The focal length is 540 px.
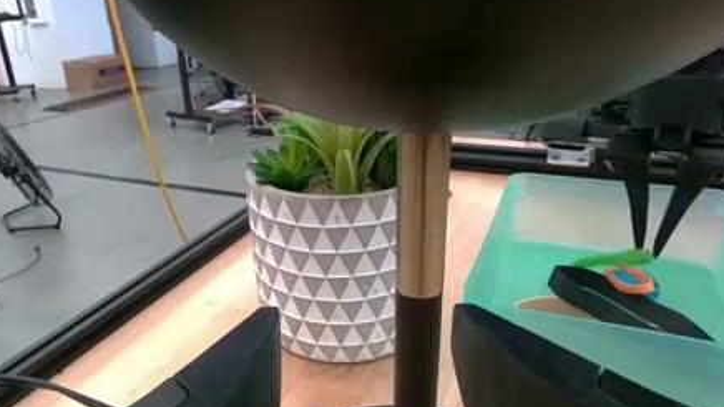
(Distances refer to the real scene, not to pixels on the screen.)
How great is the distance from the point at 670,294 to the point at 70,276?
7.139 feet

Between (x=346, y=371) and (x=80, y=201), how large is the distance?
291.9 cm

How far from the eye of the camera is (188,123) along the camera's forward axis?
4.428 m

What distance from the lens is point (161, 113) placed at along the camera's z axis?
4602 millimetres

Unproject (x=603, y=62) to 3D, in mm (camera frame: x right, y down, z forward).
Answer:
(32, -19, 76)

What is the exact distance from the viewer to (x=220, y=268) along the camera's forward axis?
54.3 centimetres

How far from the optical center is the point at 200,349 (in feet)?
1.344

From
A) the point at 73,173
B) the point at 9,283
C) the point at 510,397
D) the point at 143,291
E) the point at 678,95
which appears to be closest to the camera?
the point at 510,397

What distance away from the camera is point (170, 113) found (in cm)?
440.7

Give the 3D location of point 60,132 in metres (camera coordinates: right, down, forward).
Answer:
(-2.402, -0.571, 4.093)

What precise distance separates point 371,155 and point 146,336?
0.243 metres

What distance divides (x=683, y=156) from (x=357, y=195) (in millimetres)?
238

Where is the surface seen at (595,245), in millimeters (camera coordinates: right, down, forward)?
(223, 41, 537)

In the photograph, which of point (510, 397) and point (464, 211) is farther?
point (464, 211)

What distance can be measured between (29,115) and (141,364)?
5.172 m

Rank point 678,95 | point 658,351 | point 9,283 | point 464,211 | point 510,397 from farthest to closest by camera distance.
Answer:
point 9,283 → point 464,211 → point 678,95 → point 658,351 → point 510,397

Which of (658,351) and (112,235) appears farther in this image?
(112,235)

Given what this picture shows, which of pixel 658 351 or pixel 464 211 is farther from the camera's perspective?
pixel 464 211

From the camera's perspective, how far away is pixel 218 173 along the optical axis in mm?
3248

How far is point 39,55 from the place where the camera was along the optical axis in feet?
16.488

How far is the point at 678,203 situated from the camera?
411mm

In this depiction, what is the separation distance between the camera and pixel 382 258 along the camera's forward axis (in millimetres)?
357

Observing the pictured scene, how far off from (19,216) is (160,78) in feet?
9.701
